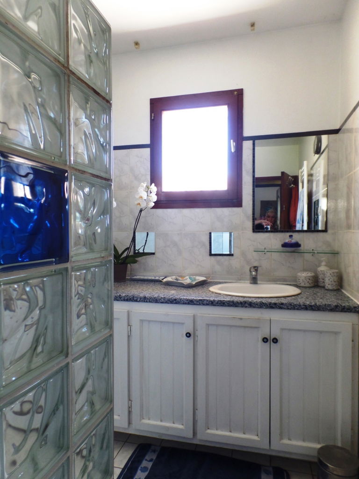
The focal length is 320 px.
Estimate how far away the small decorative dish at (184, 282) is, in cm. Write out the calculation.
Endpoints: (161, 281), (207, 281)
True size ≈ 29.8 cm
Size in the image = 207 - 161 = 46 px
Distance from the camera = focal length * true size / size in the image = 320 * 29.8 / 46 = 207.3 cm
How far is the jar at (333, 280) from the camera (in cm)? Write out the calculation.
Endpoints: (332, 269), (332, 290)
True size ≈ 12.5 cm
Size in the image = 290 - 269 = 21 px
Distance from the camera = focal length * true size / size in the image = 320 * 12.5 / 21 = 190.5 cm
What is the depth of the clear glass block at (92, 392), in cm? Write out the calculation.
Endpoints: (110, 336), (74, 435)
True size ≈ 25.5 cm
Size in the image = sqrt((110 - 74)^2 + (435 - 336)^2) = 105 px
Distance from the camera = focal length * true size / size in the image = 320 * 25.5 / 105 = 77.7 cm
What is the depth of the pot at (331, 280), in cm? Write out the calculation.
Endpoints: (332, 269), (332, 290)
True size ≈ 12.5 cm
Size in the image = 290 - 269 = 21 px
Distance from the camera = focal length * true size / size in the image = 320 * 12.5 / 21 = 190.5 cm
